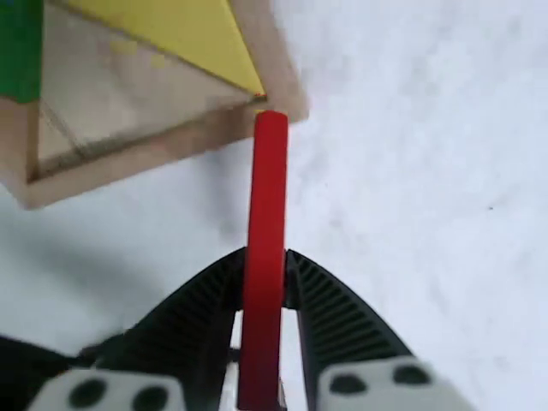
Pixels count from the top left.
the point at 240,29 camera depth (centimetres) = 10.6
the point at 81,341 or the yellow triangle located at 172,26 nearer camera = yellow triangle located at 172,26
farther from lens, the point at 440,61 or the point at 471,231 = point at 471,231
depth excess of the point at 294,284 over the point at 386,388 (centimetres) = 3.8
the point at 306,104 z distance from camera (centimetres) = 11.7
